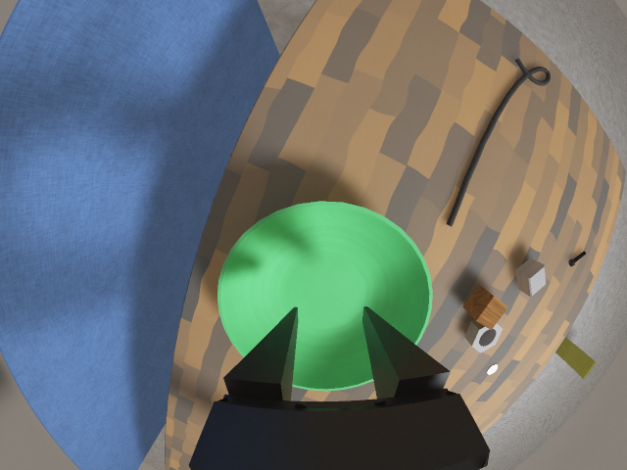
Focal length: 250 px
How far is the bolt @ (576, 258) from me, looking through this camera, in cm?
20.3 cm.

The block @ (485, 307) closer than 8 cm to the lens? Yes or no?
No.

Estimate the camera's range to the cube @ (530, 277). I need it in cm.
19.1 cm.

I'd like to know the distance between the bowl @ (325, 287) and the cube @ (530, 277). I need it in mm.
225 mm.

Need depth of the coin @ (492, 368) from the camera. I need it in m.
0.247 m.

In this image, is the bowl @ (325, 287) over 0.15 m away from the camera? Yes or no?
Yes.

